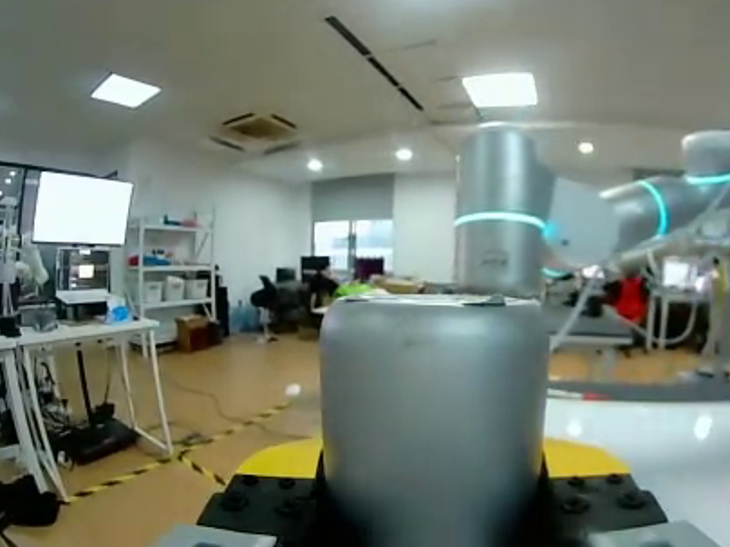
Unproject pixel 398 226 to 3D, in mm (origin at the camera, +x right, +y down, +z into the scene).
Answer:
(465, -664, 5384)

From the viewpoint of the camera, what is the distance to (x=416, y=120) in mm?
3890

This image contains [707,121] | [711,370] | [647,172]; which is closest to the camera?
[711,370]

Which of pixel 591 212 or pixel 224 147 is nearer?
pixel 591 212

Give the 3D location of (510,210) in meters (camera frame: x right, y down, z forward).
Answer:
(0.142, -0.064, 0.356)

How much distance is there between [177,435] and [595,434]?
7.478 feet

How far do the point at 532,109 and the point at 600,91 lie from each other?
765mm

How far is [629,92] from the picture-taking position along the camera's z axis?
250.7 centimetres

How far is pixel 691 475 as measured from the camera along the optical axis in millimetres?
296

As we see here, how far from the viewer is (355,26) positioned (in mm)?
2238

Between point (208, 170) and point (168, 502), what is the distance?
4460 millimetres

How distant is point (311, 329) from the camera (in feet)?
18.104

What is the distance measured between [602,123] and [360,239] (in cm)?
362.5

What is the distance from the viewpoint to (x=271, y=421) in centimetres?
236.9

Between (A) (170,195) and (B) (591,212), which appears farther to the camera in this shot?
(A) (170,195)

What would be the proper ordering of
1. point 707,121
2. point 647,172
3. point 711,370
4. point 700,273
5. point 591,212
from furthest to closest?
point 647,172 → point 700,273 → point 707,121 → point 711,370 → point 591,212

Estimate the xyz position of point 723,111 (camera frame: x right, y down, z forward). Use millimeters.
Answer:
(3272, -1615, 2159)

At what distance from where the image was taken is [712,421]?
413 millimetres

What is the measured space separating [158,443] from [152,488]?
1.294 ft

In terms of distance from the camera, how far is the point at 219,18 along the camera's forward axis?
2053 mm

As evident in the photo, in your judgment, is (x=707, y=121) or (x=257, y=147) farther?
(x=257, y=147)

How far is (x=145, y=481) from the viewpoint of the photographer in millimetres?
1455

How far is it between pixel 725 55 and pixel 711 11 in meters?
0.567
